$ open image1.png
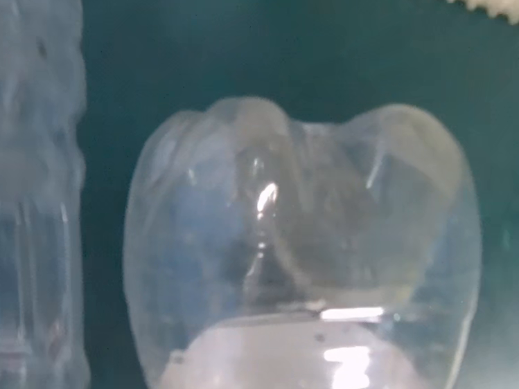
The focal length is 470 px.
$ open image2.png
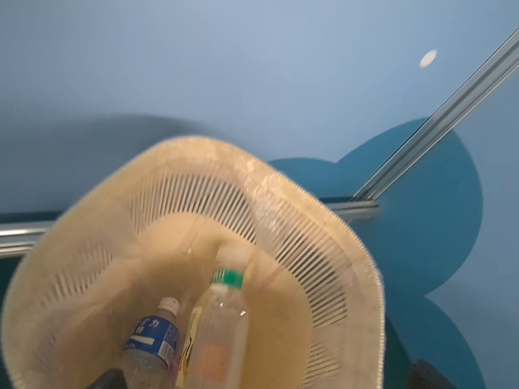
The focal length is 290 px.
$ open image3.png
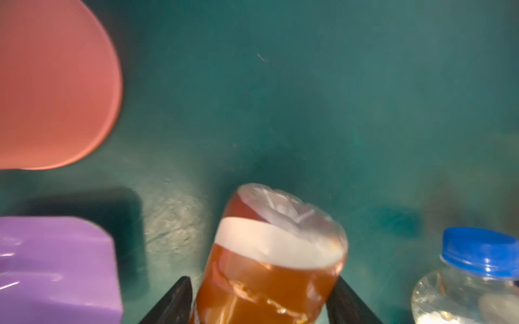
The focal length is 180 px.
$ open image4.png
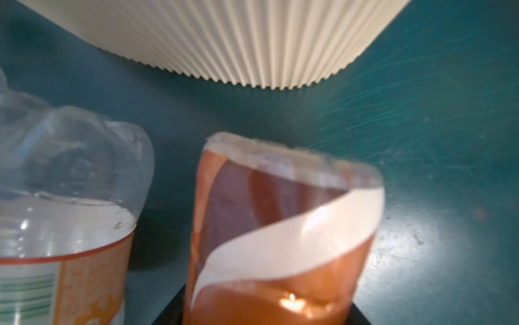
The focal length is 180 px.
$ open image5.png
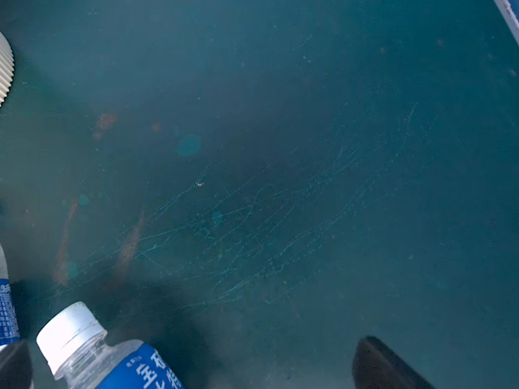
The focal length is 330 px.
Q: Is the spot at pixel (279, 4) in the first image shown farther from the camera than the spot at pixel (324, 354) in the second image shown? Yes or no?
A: No
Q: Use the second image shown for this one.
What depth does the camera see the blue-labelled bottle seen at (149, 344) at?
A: 28.8cm
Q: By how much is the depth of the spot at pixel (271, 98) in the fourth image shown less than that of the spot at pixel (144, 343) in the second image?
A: 18.9cm
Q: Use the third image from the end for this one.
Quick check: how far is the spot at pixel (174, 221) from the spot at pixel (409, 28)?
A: 19.5cm
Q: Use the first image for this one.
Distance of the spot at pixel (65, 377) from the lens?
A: 9.2cm
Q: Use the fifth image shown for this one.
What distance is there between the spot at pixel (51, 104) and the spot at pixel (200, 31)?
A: 13.1cm
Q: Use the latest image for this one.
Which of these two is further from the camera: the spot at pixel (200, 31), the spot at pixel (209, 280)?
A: The spot at pixel (200, 31)
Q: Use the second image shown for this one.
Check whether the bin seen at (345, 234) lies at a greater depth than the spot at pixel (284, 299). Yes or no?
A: No
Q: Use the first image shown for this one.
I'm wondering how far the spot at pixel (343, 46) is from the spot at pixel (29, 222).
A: 7.9cm
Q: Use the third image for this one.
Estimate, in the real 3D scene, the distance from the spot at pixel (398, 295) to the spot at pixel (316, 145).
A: 12.7cm
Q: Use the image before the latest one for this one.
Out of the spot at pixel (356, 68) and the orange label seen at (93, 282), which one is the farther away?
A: The spot at pixel (356, 68)
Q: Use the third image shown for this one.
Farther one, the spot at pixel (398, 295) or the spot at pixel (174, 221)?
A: The spot at pixel (398, 295)
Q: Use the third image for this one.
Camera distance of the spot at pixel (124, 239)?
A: 11.6cm
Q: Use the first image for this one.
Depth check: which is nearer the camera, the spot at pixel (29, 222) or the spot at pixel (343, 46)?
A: The spot at pixel (29, 222)
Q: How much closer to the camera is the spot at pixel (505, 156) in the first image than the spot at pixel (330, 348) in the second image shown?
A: 16.4cm
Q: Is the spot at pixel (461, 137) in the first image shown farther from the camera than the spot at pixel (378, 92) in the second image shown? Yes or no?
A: No
